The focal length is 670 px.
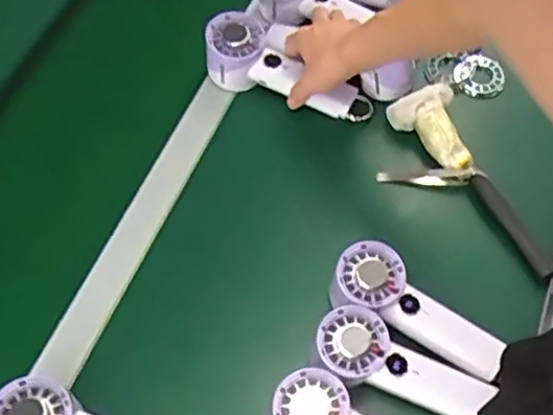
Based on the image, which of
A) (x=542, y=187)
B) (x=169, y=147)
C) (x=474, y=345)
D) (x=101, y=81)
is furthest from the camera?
(x=101, y=81)

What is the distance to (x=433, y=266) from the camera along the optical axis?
31.60 inches

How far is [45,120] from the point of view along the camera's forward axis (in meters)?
1.467

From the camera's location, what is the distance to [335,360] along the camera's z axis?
58.2 cm

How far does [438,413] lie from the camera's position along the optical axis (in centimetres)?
58.9

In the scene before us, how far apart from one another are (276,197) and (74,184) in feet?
3.607

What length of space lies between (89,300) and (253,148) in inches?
9.47

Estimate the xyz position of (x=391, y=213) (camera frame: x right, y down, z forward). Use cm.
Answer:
(13.5, 0.7, 77.4)

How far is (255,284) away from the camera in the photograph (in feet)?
2.524

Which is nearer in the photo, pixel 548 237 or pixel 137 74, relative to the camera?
pixel 548 237

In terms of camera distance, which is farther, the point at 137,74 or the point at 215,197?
the point at 137,74

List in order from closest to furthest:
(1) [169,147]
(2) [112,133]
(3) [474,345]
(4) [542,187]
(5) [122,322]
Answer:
(3) [474,345], (5) [122,322], (1) [169,147], (4) [542,187], (2) [112,133]

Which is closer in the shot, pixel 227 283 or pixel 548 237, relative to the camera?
pixel 227 283

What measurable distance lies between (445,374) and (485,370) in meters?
0.040

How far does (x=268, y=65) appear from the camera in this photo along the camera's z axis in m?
0.789

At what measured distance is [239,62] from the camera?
2.529 ft

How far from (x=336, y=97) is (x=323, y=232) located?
155 millimetres

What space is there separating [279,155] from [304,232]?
93mm

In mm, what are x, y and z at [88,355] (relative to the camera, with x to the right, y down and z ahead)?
(-188, 151, 710)

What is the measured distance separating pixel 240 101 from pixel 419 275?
30.3 cm

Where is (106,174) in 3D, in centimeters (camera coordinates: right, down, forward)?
(-42.4, -8.3, 178.7)

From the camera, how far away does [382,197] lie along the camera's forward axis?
30.30 inches

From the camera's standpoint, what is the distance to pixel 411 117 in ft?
2.465
